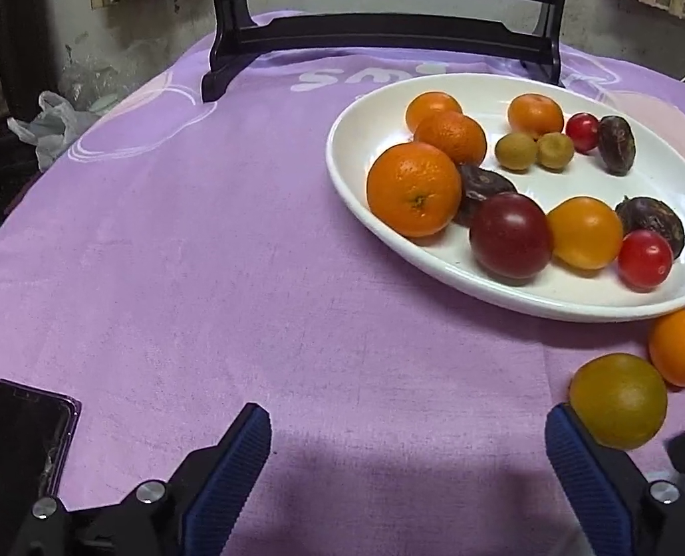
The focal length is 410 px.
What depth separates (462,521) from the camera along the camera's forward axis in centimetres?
12.1

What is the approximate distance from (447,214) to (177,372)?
0.14 meters

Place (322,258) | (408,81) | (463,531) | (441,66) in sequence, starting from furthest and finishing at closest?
(441,66) > (408,81) > (322,258) > (463,531)

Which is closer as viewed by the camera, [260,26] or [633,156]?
[633,156]

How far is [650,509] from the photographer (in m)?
0.06

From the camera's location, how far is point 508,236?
162 millimetres

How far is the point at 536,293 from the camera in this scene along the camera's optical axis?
0.17m

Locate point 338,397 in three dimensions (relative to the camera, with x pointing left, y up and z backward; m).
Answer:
(0.002, -0.048, -0.159)

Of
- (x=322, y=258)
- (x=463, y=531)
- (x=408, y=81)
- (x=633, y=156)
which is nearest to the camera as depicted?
(x=463, y=531)

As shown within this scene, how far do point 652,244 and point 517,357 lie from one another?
90 mm

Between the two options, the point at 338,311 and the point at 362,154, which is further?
the point at 362,154

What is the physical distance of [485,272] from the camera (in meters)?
0.18

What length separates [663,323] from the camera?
0.14 m

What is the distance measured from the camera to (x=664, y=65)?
72.7cm

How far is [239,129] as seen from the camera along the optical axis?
312 millimetres

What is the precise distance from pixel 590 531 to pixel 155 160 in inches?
13.35

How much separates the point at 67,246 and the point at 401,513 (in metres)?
0.26

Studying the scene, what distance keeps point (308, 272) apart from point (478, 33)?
1.072ft

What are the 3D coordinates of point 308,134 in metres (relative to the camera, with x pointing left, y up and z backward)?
(0.028, 0.107, -0.293)

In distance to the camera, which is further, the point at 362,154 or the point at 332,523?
the point at 362,154

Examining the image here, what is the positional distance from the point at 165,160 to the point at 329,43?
222 mm

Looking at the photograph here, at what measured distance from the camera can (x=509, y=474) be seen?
0.426 ft

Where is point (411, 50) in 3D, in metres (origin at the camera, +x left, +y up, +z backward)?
(-0.068, 0.255, -0.401)
